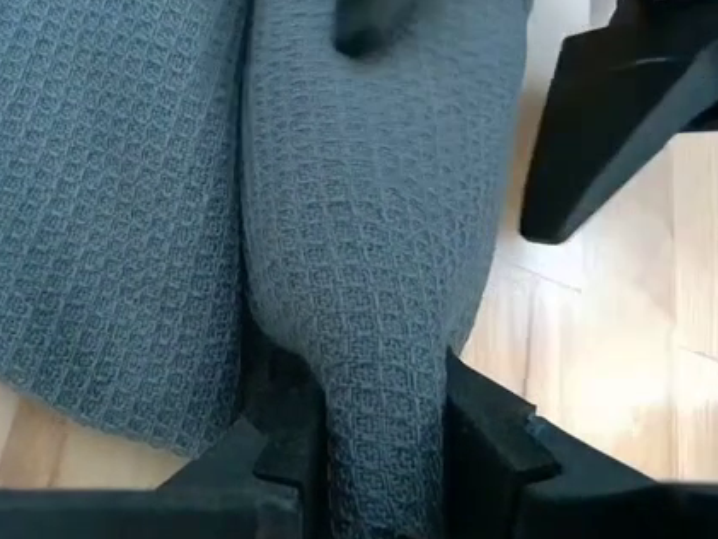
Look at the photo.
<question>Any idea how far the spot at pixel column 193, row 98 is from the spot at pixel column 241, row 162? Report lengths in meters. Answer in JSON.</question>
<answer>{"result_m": 0.017}</answer>
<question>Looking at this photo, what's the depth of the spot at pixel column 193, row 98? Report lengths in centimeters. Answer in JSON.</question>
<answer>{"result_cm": 11.4}</answer>
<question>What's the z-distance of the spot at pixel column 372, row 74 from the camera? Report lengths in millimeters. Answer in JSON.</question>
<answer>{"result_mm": 100}</answer>
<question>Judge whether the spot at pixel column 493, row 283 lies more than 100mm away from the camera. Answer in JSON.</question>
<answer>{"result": true}</answer>
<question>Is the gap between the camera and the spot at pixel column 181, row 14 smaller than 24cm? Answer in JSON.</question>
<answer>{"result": true}</answer>
